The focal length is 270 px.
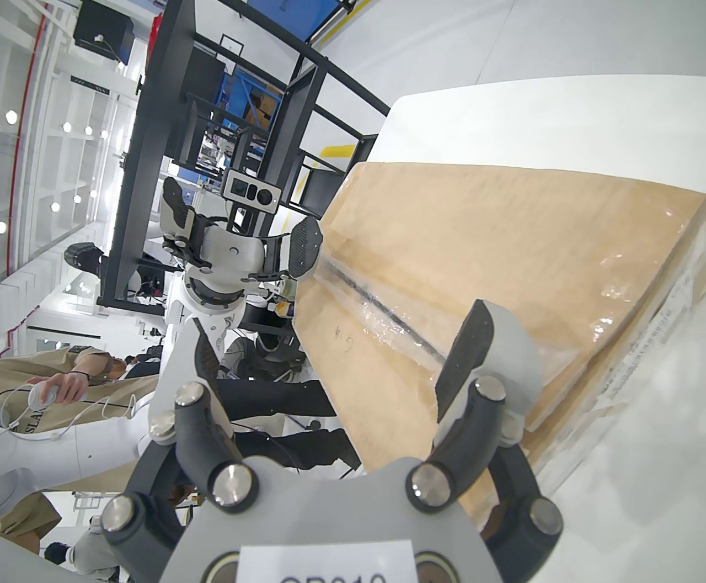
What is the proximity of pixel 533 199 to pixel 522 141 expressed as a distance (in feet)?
0.856

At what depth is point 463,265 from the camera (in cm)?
16.5

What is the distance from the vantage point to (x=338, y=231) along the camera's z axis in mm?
316

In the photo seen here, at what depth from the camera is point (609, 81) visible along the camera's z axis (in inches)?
9.90

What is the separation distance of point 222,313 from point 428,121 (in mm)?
488

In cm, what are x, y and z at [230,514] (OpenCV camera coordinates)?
(-2.4, 4.6, 5.1)

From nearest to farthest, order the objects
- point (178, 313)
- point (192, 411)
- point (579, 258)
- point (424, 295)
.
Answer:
point (192, 411)
point (579, 258)
point (424, 295)
point (178, 313)

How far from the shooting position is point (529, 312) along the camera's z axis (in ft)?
0.405

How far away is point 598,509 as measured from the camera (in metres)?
0.190

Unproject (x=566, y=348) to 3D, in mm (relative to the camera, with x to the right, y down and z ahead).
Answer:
(89, 27, 106)

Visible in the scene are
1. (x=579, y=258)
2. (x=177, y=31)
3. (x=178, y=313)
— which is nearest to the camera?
(x=579, y=258)

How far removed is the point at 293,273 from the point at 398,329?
110 millimetres

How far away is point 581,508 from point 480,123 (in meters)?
0.466

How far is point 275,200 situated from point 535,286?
28.2 cm

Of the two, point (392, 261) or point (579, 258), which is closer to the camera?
point (579, 258)

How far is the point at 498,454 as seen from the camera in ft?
0.238

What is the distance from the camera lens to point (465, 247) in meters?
0.168

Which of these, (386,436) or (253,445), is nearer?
(386,436)

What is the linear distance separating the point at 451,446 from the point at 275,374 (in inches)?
62.32

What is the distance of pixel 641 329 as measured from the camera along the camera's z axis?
0.098 metres

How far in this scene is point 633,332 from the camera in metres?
0.095

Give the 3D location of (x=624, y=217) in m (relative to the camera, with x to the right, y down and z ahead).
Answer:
(0.111, -0.026, 0.100)

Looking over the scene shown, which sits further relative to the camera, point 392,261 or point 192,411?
point 392,261
